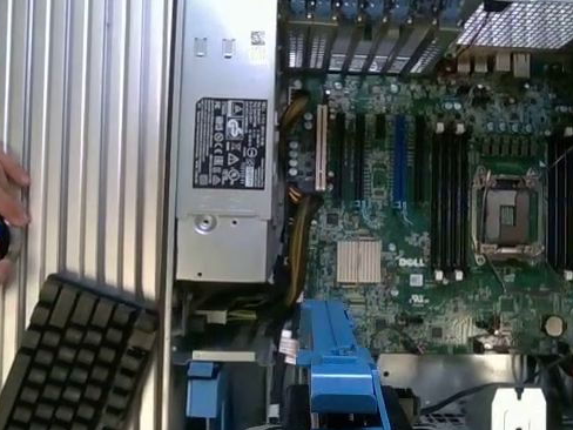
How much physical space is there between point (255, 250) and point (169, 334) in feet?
0.27

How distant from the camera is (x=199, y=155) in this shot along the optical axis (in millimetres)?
327

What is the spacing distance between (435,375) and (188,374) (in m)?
0.27

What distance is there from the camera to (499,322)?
459 mm

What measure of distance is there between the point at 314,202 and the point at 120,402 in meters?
0.27

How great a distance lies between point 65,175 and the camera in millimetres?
498

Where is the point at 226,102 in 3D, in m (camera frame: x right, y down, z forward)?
(-0.042, -0.079, 0.328)

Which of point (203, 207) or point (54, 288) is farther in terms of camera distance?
point (54, 288)

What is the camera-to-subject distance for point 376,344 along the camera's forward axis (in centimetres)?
46.3

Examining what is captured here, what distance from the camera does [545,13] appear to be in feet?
1.16

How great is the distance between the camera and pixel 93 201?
1.612 ft

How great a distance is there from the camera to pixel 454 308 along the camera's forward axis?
466 mm

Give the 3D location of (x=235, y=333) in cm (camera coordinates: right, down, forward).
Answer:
(-4.2, 9.8, 38.4)

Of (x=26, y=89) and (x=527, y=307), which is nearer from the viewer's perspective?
(x=527, y=307)

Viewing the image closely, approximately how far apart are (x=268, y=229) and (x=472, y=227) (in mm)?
249

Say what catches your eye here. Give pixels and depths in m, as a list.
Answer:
- black keyboard (60,388): 0.448 m
- disk (343,388): 0.110 m

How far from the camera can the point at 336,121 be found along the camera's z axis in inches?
18.62

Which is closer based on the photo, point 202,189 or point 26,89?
point 202,189
